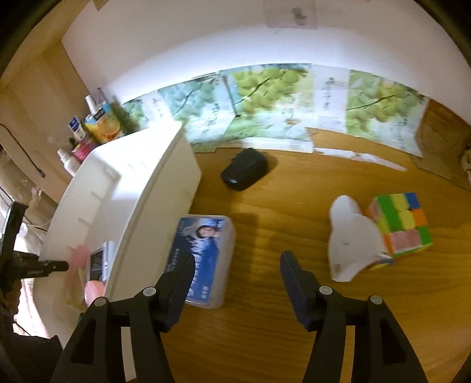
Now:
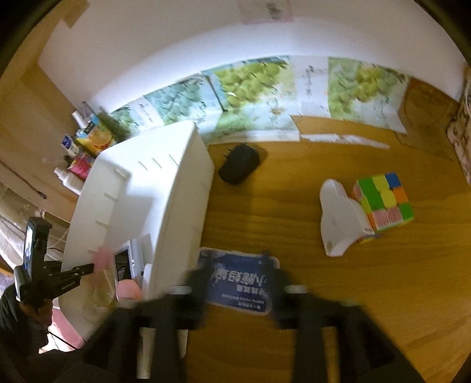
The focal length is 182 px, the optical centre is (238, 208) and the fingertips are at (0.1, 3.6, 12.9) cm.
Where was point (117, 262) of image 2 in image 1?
[92, 262]
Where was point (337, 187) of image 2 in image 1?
[351, 204]
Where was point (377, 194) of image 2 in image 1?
[395, 214]
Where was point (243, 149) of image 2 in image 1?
[250, 155]
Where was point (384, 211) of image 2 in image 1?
[402, 232]
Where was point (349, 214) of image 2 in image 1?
[364, 233]
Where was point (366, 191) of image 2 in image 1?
[385, 209]
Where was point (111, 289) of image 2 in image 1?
[83, 289]
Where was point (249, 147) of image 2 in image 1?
[258, 153]
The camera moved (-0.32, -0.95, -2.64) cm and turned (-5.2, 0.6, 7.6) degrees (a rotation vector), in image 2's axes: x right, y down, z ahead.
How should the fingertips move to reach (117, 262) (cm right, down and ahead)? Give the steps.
In image 1: (92, 262)
Lens distortion: too large to triangulate
Depth by eye ≈ 23.2 cm
Right of the camera ≈ -19.3 cm
Down from the camera ≈ 8.4 cm
From the fingertips = (right, down, depth) - fingertips = (-19.3, 8.4, 23.2) - (0.1, 3.6, 12.9) = (-19.4, 4.8, 10.3) cm
Would closing now pinch that exact spot? no
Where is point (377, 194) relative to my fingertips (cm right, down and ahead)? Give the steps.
In image 1: (395, 214)
Lens distortion: large, but it has little effect on this depth
With the camera's turn undone = (395, 214) rotated by (5.2, -0.6, -7.6) degrees = (391, 177)
Parallax in y = 177 - 194 = -17 px
Pixels from centre = 177 - 208 = -31 px
Depth = (focal length · move down - pixels from centre · move ahead) / parallax = (182 · (-0.95) - (-31) · (-2.64)) / (-17) = (-172.9 - 81.84) / (-17) = -254.74 / (-17) = 15.0 cm
Right of the camera ≈ 14.5 cm
Down from the camera ≈ -1.5 cm
From the fingertips = (right, down, depth) - fingertips = (14.5, -1.5, 15.0) - (0.1, 3.6, 12.9) = (14.4, -5.1, 2.1) cm
Would closing now pinch that exact spot? no
